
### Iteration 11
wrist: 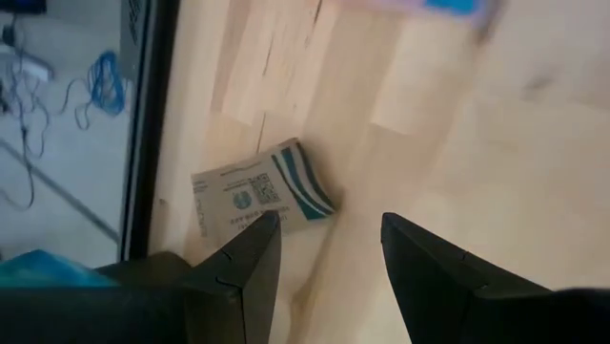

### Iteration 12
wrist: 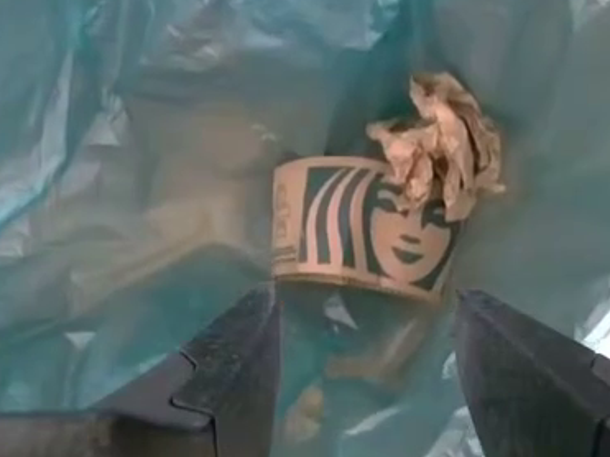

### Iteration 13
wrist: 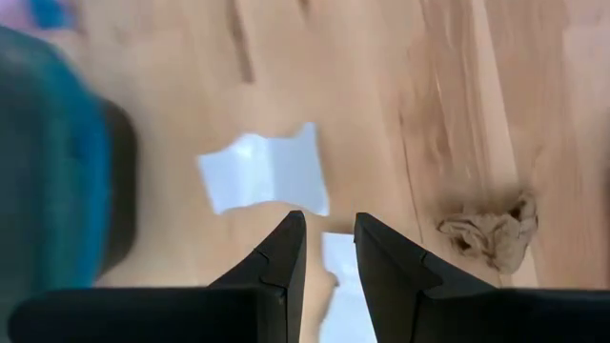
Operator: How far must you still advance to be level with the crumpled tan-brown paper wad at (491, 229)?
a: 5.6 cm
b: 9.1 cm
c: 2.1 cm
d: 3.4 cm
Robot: b
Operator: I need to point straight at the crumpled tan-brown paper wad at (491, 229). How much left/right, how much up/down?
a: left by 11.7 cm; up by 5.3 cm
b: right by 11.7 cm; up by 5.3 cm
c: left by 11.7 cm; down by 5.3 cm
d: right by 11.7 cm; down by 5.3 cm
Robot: d
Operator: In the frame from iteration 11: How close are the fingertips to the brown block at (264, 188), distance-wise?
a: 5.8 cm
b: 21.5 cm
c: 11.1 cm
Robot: c
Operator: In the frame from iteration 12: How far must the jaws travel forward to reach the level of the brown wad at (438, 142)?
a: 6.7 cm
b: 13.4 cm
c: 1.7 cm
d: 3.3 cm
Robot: b
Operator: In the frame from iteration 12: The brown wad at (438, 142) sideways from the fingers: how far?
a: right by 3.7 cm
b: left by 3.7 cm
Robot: a
